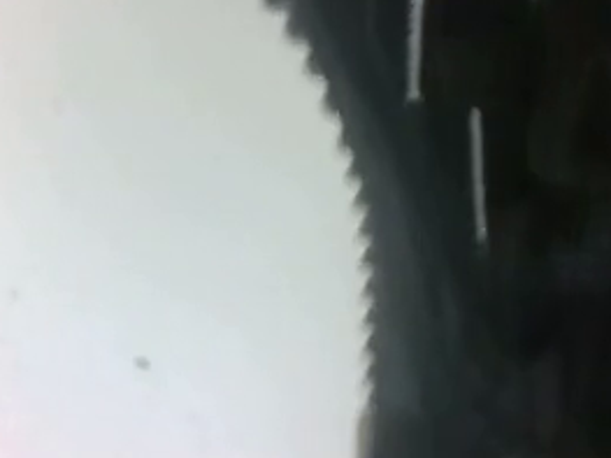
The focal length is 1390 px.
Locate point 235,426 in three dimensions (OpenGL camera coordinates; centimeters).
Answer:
(-2.2, -6.4, -44.7)

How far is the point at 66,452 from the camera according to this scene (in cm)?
43.3

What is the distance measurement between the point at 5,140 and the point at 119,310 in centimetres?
7.1

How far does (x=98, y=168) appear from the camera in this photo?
0.47m

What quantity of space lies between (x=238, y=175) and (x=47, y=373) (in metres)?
0.10

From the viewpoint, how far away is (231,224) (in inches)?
18.70

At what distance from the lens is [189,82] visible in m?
0.49

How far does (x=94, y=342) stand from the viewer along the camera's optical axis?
0.45m

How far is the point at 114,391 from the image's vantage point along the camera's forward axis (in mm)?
443

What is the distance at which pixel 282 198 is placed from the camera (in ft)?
1.58

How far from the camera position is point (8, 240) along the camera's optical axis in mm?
455

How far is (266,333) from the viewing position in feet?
1.52

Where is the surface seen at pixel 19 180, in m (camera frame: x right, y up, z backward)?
(-0.096, 0.016, -0.464)

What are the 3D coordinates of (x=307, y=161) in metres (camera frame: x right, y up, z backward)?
(0.001, 0.024, -0.490)

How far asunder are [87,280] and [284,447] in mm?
85
